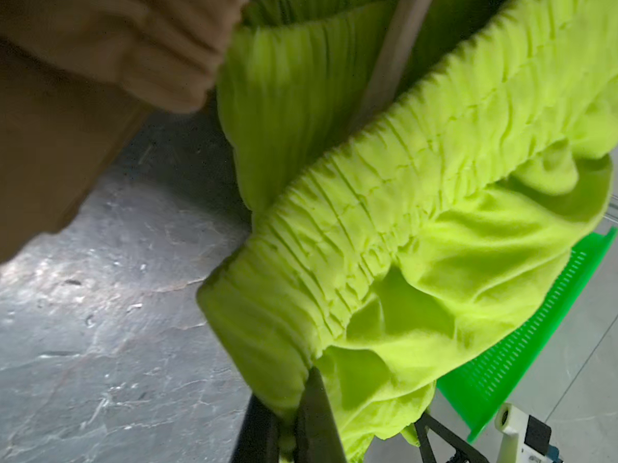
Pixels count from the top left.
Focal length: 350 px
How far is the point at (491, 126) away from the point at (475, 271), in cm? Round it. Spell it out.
five centimetres
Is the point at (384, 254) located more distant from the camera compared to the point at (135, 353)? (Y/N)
N
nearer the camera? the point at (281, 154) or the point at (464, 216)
the point at (281, 154)
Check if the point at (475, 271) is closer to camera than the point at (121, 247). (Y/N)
N
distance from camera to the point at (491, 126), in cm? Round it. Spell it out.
nine centimetres
